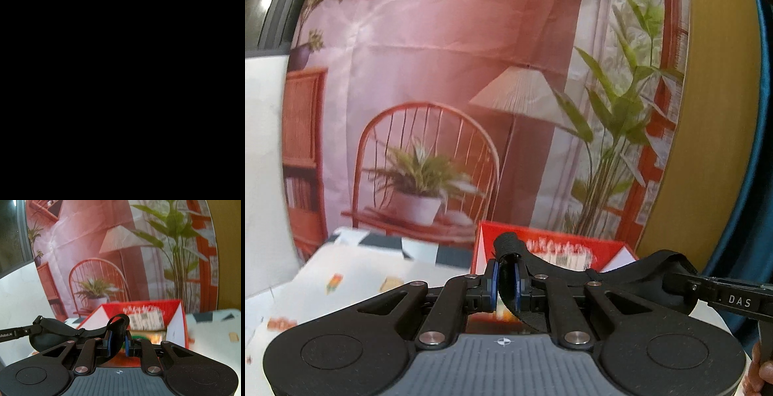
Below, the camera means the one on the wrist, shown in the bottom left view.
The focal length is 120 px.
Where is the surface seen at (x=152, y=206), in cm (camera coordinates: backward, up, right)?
(-46.5, 44.7, 15.6)

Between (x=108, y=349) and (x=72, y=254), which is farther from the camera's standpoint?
(x=72, y=254)

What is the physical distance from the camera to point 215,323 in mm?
388

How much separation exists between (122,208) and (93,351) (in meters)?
0.66

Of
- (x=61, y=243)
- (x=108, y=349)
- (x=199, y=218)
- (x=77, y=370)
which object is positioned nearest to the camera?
(x=77, y=370)

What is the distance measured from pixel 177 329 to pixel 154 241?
1.427ft

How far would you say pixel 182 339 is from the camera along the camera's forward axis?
0.767 ft

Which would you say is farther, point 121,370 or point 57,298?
point 57,298

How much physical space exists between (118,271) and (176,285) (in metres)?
0.32

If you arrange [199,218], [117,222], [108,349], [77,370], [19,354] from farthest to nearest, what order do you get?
[19,354] > [117,222] > [199,218] > [108,349] > [77,370]

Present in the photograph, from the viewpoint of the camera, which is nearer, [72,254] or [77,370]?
[77,370]

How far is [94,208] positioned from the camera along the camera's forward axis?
0.55 metres

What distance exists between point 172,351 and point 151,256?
57.8cm

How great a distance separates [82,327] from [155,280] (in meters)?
0.43

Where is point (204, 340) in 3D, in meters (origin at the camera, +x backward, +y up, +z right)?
(-0.333, -0.140, 0.287)

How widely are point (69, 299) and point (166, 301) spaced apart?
724 mm

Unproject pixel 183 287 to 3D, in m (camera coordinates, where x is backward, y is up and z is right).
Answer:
(-0.582, 0.059, 0.328)

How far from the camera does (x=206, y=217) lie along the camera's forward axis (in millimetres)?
387

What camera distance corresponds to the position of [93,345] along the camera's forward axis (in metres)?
0.08

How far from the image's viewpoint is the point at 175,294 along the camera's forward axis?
0.61m

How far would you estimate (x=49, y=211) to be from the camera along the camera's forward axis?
0.62m

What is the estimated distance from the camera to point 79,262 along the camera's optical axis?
721 millimetres

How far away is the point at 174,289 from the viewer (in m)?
0.61
